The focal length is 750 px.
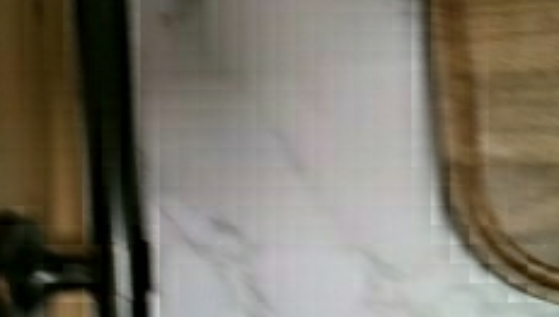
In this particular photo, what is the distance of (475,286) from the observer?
1.175 ft

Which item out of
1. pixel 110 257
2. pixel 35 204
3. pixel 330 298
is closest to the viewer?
pixel 110 257

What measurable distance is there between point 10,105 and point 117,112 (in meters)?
0.058

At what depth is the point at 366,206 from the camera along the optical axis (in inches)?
14.35

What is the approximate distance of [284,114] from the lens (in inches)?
14.60

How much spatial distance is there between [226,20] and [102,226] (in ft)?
0.462

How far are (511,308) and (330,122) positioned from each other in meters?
0.121

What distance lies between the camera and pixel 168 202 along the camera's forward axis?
0.374m

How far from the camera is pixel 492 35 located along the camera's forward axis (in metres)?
0.350

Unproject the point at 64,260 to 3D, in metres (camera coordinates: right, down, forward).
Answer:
(-0.083, 0.039, 0.284)

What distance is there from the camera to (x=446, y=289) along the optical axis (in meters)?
0.359

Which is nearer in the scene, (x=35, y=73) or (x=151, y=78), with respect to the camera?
(x=35, y=73)

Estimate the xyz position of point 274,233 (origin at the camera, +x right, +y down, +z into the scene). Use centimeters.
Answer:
(-0.2, 3.7, 36.8)

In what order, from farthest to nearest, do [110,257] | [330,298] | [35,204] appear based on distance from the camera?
[330,298]
[35,204]
[110,257]

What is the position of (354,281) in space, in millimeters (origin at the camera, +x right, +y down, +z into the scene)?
(36, 59, 363)

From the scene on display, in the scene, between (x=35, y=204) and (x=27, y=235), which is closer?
(x=27, y=235)

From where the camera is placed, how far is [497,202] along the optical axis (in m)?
0.347

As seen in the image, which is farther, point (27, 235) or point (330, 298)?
point (330, 298)

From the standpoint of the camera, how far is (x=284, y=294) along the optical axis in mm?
366

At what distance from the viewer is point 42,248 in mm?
287

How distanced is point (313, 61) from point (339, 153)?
48 millimetres

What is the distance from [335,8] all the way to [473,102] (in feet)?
0.267

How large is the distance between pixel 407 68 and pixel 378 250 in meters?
0.089
